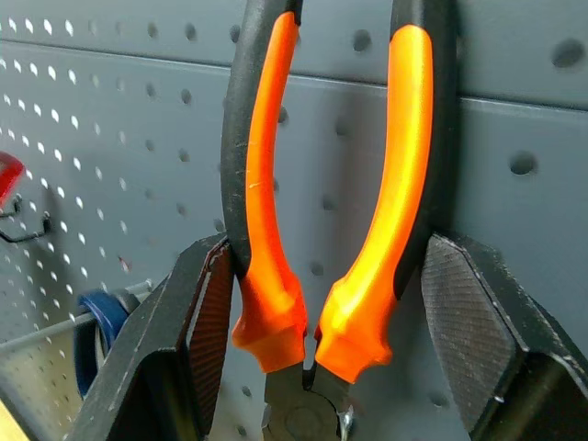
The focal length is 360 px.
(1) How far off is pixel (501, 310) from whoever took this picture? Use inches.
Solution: roughly 2.5 in
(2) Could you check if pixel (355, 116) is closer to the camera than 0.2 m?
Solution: yes
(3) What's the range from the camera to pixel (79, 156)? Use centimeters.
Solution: roughly 19.1 cm
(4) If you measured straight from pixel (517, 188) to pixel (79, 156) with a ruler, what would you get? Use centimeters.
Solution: roughly 19.8 cm
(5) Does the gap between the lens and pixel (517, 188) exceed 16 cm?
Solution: no
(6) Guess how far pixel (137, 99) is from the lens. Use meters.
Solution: roughly 0.153 m
